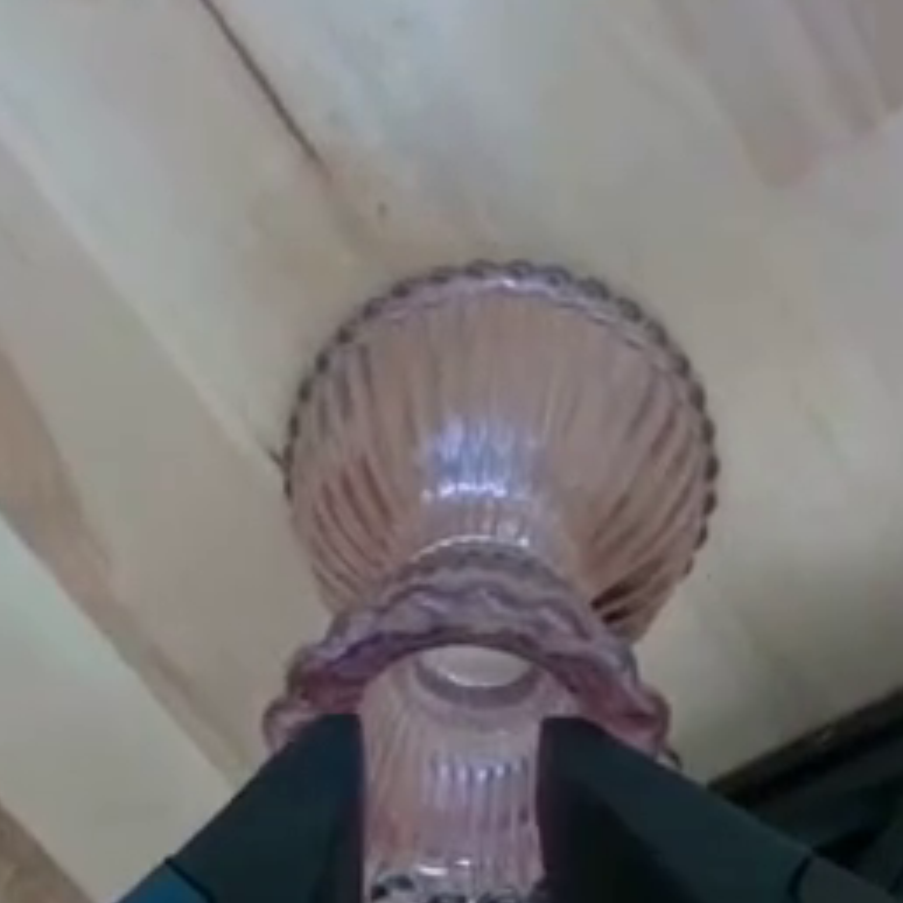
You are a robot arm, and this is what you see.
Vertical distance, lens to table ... 0.176 m
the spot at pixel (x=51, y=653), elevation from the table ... 0.000 m
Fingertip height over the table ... 0.084 m
